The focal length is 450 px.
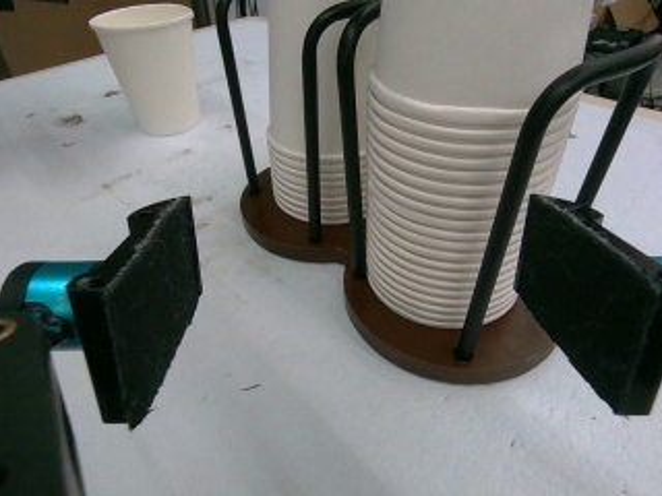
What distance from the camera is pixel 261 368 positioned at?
20.0cm

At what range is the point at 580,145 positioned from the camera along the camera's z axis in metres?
0.348

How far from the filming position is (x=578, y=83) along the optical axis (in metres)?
0.122

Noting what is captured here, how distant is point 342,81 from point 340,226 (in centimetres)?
10.5

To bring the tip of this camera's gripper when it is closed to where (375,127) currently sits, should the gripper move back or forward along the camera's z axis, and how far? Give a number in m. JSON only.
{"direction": "forward", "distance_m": 0.056}

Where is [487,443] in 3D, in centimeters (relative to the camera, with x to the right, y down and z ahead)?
(5.9, 7.4, 17.2)

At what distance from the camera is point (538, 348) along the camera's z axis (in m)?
0.193

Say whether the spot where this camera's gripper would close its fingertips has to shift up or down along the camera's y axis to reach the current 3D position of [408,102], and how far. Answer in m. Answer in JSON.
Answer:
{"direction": "up", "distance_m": 0.054}

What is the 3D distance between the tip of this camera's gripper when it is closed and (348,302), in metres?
0.106

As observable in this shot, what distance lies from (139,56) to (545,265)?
0.341 m

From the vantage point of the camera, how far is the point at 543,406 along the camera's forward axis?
0.183 m

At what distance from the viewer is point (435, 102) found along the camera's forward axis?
144 millimetres

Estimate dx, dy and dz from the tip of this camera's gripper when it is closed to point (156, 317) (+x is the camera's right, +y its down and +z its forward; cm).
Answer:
(-4.0, 0.7, -2.7)

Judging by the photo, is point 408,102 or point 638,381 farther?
point 408,102

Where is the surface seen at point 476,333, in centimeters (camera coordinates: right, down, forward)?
(5.9, 3.5, 18.2)

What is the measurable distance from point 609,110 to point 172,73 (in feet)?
1.215

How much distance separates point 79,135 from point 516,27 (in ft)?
1.264

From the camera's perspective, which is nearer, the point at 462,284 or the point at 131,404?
the point at 131,404

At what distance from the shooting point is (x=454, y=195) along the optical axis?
160 mm

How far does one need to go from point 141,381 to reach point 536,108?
12.1 centimetres

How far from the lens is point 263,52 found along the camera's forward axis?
1.844 ft

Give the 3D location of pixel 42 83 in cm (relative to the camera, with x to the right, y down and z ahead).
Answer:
(-32.9, -18.8, 50.2)

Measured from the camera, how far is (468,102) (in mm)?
141

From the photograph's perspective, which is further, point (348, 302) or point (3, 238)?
point (3, 238)

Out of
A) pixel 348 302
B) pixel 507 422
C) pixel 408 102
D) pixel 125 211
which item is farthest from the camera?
pixel 125 211

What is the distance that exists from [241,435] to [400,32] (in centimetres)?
15.8

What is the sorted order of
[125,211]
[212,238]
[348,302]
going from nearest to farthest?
[348,302], [212,238], [125,211]
